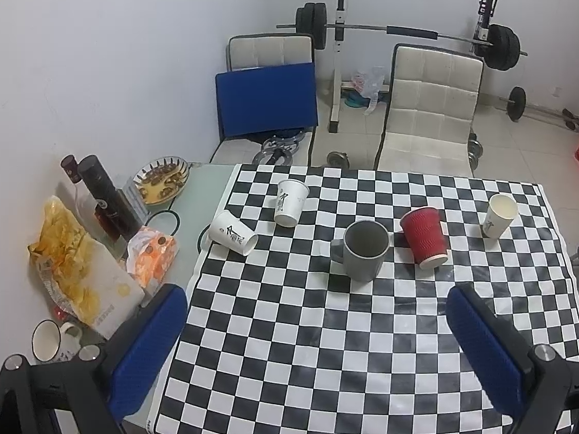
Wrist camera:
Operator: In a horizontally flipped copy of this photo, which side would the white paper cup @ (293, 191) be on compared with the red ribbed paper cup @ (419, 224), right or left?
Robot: right
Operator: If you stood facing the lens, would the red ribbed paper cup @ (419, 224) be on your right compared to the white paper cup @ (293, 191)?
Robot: no
